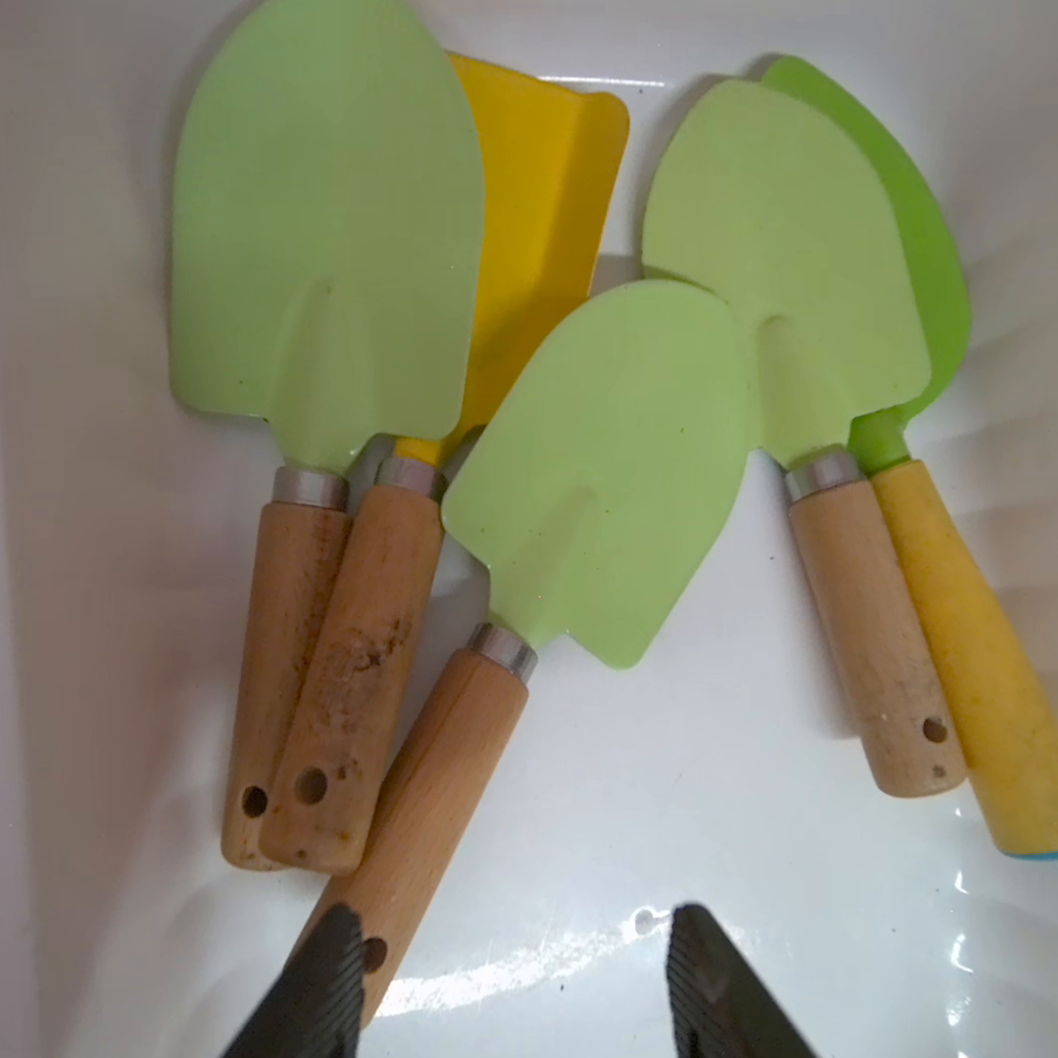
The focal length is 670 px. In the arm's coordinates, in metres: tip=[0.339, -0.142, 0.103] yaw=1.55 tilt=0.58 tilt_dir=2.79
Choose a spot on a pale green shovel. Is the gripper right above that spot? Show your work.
Pale green shovel: pixel (597, 457)
Going straight down, the gripper lands at: (459, 825)
Error right in the picture ~ 0.038 m
Error up in the picture ~ 0.084 m
Picture right, in the arm's axes = (cos(yaw), sin(yaw)) = (cos(1.55), sin(1.55)) = (0.021, 1.000)
Picture up, in the arm's axes = (-sin(yaw), cos(yaw)) = (-1.000, 0.021)
Move = error right * picture right + error up * picture up = 0.038 * (0.021, 1.000) + 0.084 * (-1.000, 0.021) = (-0.083, 0.040) m
New position = tip + move = (0.339, -0.142) + (-0.083, 0.040) = (0.256, -0.102) m
Length of the move = sqrt((-0.083)**2 + 0.040**2) = 0.092 m
Lined up (within 0.02 m)? 0.092 >= 0.02, so no
